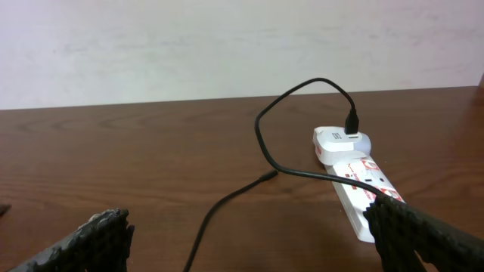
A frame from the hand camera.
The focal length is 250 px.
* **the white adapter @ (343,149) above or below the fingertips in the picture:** above
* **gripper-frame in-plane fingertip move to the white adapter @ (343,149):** 5.4 inches right; 3.3 inches down
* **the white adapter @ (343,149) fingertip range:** 10.7 inches
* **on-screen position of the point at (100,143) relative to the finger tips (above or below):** above
